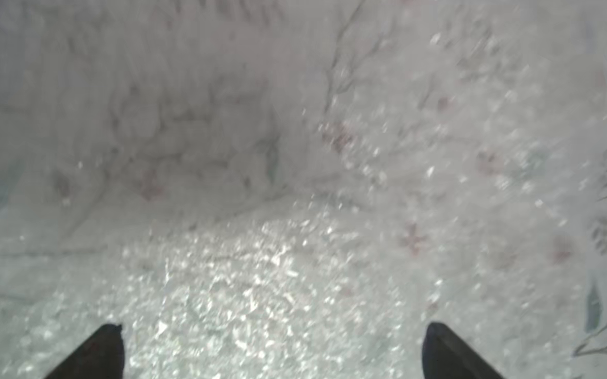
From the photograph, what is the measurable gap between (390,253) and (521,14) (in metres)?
0.133

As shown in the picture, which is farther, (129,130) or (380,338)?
(380,338)

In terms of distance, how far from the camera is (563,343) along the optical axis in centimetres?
20.5

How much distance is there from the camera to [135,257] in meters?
0.144

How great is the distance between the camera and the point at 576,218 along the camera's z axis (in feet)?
0.651

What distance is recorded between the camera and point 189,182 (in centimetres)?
14.5

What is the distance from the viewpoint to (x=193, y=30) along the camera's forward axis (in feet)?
0.452

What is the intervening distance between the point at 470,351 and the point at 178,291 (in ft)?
0.366

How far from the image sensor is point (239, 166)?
0.150 meters

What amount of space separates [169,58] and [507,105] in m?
0.166

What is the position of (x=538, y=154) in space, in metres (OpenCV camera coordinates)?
(0.122, -0.018, 0.188)

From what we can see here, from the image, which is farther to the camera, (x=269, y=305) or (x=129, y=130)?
(x=269, y=305)

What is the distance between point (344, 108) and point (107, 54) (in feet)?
0.338

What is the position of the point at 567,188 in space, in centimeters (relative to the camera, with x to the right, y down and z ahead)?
(14.0, -0.1, 19.5)

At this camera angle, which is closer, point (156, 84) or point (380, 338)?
point (156, 84)

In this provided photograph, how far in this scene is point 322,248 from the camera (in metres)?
0.164

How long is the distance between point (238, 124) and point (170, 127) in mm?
28

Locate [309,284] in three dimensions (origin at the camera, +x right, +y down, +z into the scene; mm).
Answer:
(2, 40, 164)

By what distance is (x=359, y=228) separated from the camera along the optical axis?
0.549ft

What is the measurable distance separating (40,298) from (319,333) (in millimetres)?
118

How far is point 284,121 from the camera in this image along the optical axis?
0.499ft
